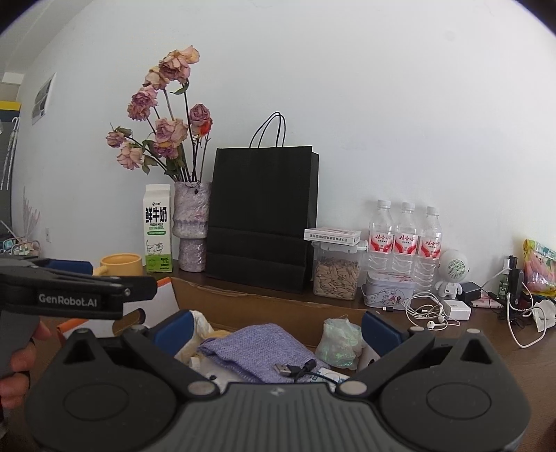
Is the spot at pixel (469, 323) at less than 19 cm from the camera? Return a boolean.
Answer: False
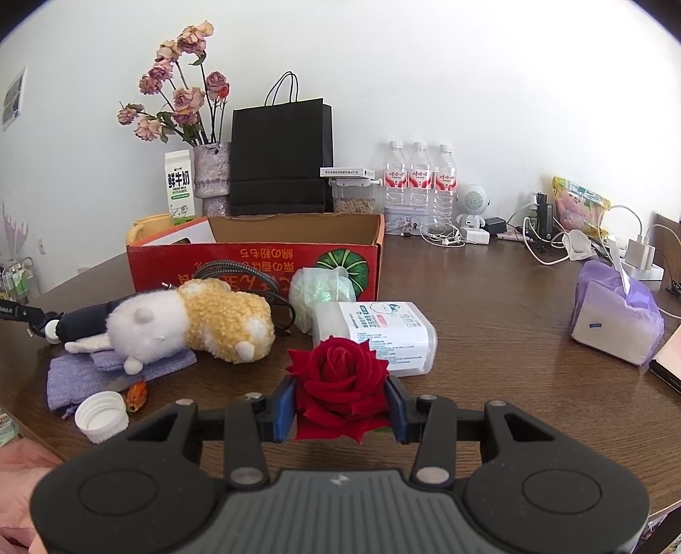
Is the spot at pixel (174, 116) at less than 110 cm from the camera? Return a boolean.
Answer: True
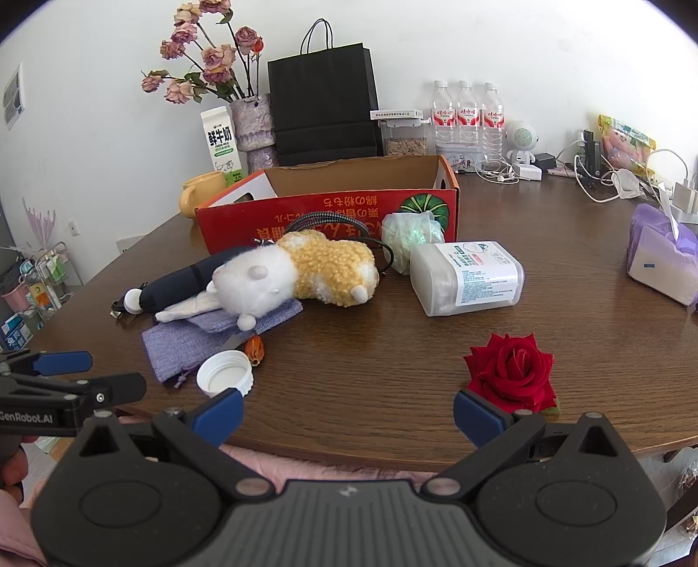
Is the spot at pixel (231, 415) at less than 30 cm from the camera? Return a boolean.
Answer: True
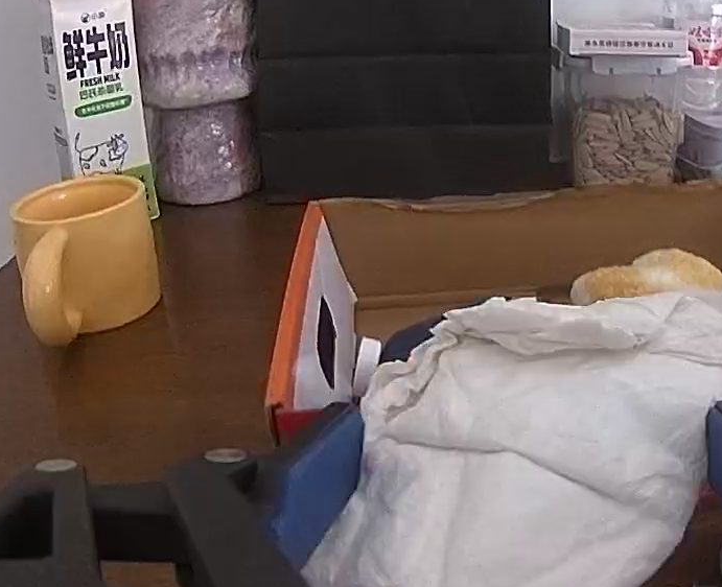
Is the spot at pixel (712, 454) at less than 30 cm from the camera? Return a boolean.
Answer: True
